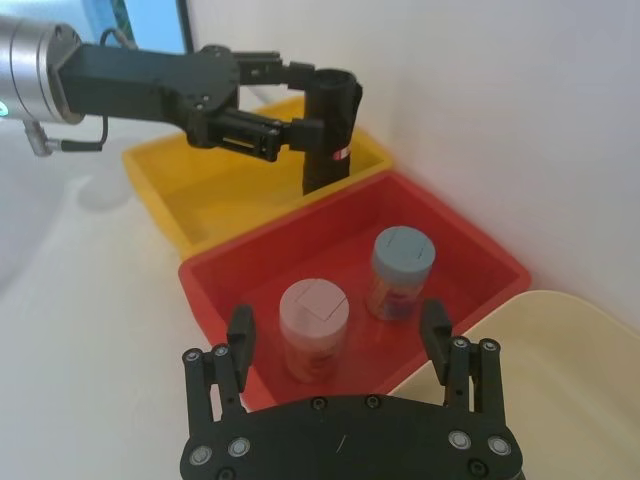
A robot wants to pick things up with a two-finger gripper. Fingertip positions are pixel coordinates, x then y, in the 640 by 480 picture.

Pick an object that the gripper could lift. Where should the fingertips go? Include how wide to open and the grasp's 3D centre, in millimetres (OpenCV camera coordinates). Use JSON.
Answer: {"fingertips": [[268, 329], [359, 328]], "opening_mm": 69, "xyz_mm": [-6, 68, 298]}

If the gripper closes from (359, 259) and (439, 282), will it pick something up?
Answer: Yes

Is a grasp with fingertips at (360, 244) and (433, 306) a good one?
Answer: Yes

